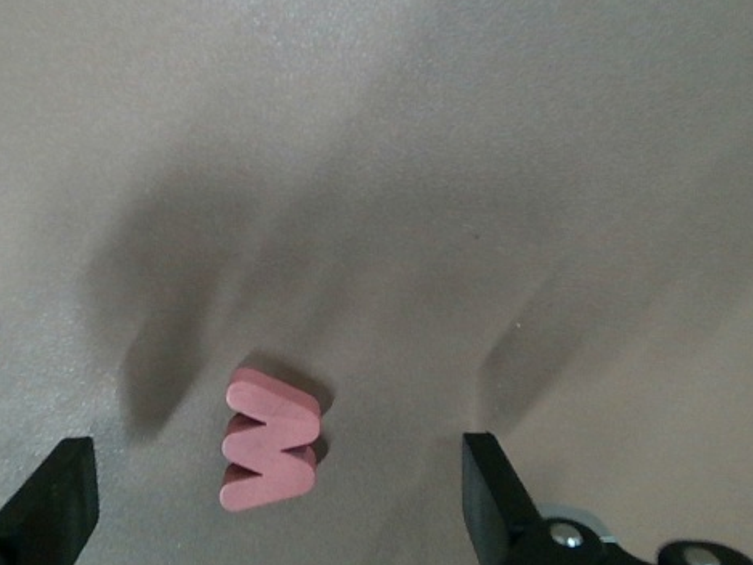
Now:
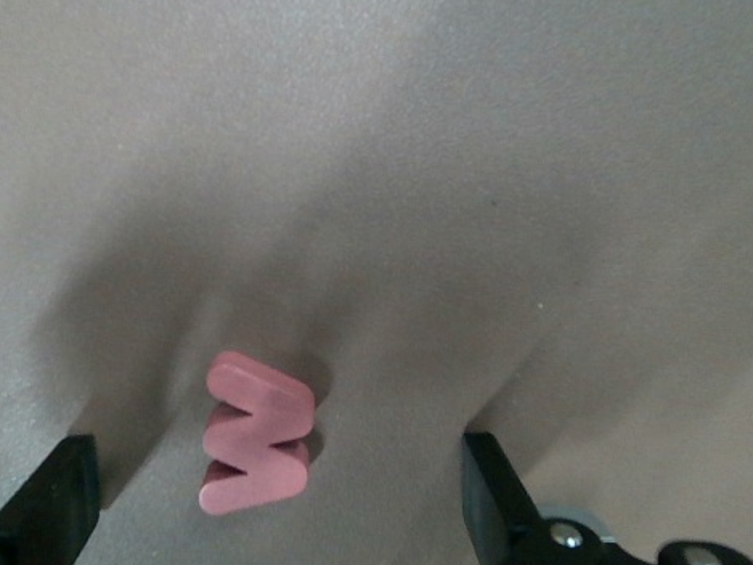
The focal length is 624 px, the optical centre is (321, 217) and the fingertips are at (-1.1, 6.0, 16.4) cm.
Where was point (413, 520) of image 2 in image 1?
[410, 513]
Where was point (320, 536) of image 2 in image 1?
[326, 529]
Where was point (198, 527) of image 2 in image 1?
[218, 522]
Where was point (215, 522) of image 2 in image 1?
[234, 517]
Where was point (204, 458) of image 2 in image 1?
[223, 461]
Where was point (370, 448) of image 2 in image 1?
[371, 450]
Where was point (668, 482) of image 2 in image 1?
[637, 457]
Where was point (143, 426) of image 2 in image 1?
[168, 433]
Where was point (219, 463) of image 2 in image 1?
[236, 466]
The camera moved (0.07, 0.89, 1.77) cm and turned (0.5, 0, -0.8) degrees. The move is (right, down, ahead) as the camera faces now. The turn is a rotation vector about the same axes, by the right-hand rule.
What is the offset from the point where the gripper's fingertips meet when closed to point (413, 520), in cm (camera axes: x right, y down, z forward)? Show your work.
In image 1: (410, 513)
Lens distortion: small
With the camera's turn undone = (410, 513) rotated by (-0.5, 0, 0.8) degrees = (406, 521)
Disparity in x = 406 - 413 = -7 px, too small to triangulate
Depth by eye ≈ 14.7 cm
Right of the camera = (x - centre x) * depth / focal length = (413 - 321) * 14.7 / 624 = 2.2 cm
Down from the camera = (y - centre y) * depth / focal length = (520 - 217) * 14.7 / 624 = 7.1 cm
From the fingertips = (right, down, depth) - fingertips = (2.2, 7.1, 14.7) - (-1.1, 6.0, 16.4) = (3.3, 1.1, -1.7) cm
If I closed now, would that point be between the fingertips? maybe
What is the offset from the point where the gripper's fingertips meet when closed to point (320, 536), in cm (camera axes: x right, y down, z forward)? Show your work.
In image 1: (326, 529)
Lens distortion: small
With the camera's turn undone = (326, 529) rotated by (-0.5, 0, 0.8) degrees = (322, 536)
Disparity in x = 322 - 320 = 2 px, too small to triangulate
Depth by eye ≈ 14.8 cm
Right of the camera = (x - centre x) * depth / focal length = (320 - 321) * 14.8 / 624 = 0.0 cm
Down from the camera = (y - centre y) * depth / focal length = (536 - 217) * 14.8 / 624 = 7.6 cm
From the fingertips = (right, down, depth) - fingertips = (0.0, 7.6, 14.8) - (-1.1, 6.0, 16.4) = (1.1, 1.6, -1.6) cm
If I closed now, would that point be between the fingertips? maybe
